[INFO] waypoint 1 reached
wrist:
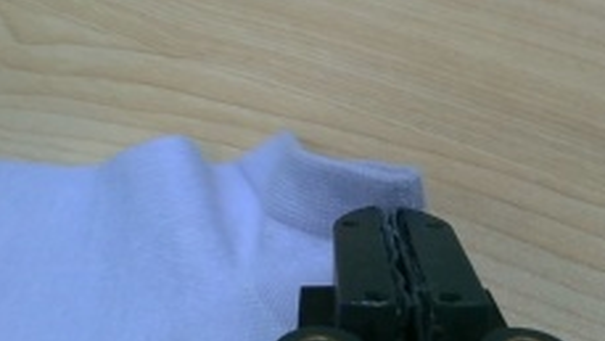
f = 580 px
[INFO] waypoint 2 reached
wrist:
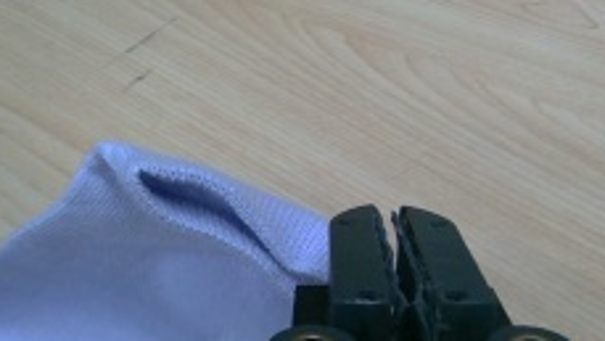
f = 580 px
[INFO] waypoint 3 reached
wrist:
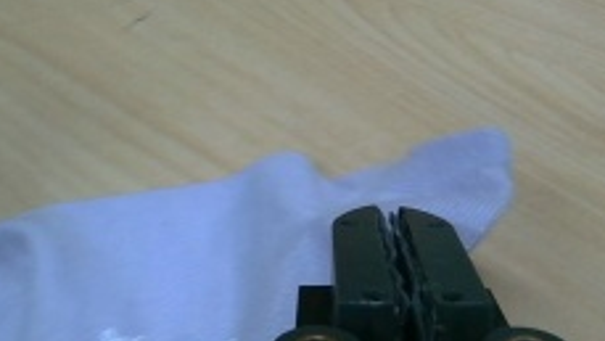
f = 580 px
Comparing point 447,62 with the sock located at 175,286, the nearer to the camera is the sock located at 175,286.
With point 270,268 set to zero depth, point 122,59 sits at 8.2 cm.
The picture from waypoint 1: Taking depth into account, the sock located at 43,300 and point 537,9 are 16.6 cm apart.
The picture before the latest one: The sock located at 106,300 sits 12.7 cm from the camera.
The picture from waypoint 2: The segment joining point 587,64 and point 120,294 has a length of 17.2 cm.
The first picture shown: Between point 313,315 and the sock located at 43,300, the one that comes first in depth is point 313,315.
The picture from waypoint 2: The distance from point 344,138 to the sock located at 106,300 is 10.0 cm.
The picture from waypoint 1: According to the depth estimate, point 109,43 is 19.6 cm from the camera.
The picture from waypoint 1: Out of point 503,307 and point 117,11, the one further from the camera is point 117,11.
